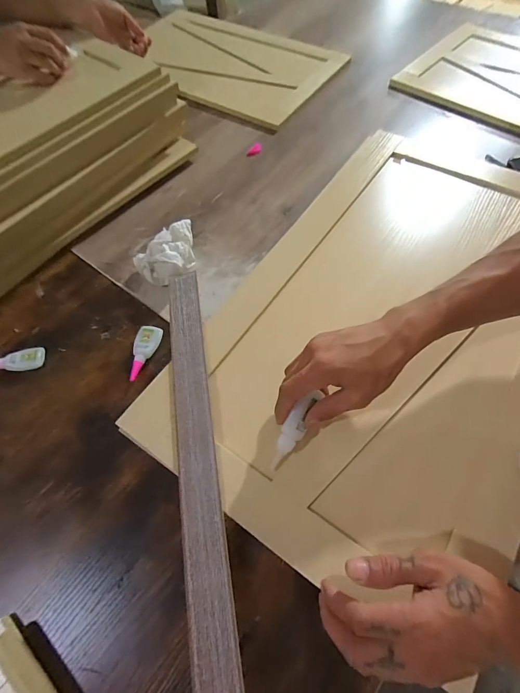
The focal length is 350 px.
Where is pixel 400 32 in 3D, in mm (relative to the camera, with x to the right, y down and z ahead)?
(470, -1048, 1159)

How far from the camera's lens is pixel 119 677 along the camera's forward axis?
375 mm

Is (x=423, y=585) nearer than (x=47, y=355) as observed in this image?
Yes

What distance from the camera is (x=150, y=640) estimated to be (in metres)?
0.39

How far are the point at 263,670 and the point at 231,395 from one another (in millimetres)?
299

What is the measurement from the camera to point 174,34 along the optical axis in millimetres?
1007

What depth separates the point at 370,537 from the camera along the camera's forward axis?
1.047 feet

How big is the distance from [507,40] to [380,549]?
1366 millimetres

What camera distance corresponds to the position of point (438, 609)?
0.789ft

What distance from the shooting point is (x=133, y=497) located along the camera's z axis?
18.20 inches

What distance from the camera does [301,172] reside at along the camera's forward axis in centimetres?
76.3

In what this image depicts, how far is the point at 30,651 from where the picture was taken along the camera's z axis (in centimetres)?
38.8

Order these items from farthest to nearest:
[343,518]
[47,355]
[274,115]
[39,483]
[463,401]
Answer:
[274,115] > [47,355] > [39,483] > [463,401] > [343,518]

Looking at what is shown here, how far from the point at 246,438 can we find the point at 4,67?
0.77 meters

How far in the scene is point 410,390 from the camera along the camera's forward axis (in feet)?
1.23

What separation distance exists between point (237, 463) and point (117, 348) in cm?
33.5

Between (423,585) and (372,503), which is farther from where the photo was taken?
(372,503)

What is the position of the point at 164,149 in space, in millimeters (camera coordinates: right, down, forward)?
(-210, -433, 761)

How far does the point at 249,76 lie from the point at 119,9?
35.6cm

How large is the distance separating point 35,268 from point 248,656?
0.70 meters

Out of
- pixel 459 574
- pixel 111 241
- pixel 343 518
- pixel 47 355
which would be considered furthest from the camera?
pixel 111 241

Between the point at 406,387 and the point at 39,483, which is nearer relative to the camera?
the point at 406,387

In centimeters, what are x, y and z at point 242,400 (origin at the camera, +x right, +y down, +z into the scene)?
(-2.0, 6.1, 39.2)
